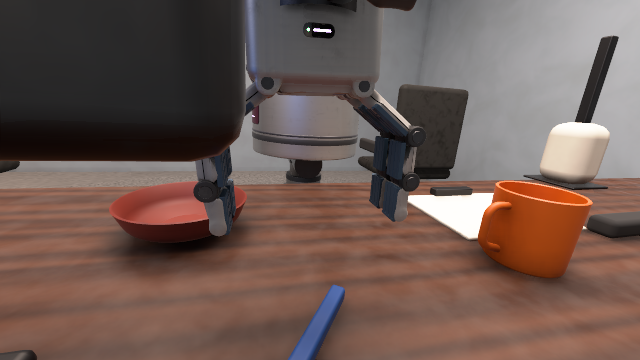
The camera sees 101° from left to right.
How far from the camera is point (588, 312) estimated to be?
0.290m

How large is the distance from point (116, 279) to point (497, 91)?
11.117 ft

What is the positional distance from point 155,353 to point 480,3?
3949 mm

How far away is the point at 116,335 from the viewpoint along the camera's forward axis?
22.6cm

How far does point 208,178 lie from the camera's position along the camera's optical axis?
0.552 ft

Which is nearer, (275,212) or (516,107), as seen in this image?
(275,212)

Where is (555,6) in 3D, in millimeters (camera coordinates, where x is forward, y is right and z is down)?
(2232, 1996, -1470)

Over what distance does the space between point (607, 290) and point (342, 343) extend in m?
0.355

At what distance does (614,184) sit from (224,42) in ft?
4.454

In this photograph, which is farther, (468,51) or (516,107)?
(468,51)

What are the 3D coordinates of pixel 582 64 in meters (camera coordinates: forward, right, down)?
(2.058, 2.052, -0.903)

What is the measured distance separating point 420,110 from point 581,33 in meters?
1.522

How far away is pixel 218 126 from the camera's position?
2.90 inches

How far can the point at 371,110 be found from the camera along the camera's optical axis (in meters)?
0.187

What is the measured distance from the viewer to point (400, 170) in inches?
7.65

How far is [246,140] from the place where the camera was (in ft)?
11.721

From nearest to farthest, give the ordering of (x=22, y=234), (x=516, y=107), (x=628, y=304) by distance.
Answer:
(x=628, y=304) → (x=22, y=234) → (x=516, y=107)

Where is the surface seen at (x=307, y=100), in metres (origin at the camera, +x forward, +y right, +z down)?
(0.682, -0.032, -0.206)

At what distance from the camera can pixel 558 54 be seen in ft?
7.267

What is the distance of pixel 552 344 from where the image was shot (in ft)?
0.805

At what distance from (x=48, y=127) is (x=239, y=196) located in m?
0.403

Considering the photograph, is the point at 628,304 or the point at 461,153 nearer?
the point at 628,304

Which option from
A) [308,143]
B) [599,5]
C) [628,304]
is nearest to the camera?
[628,304]
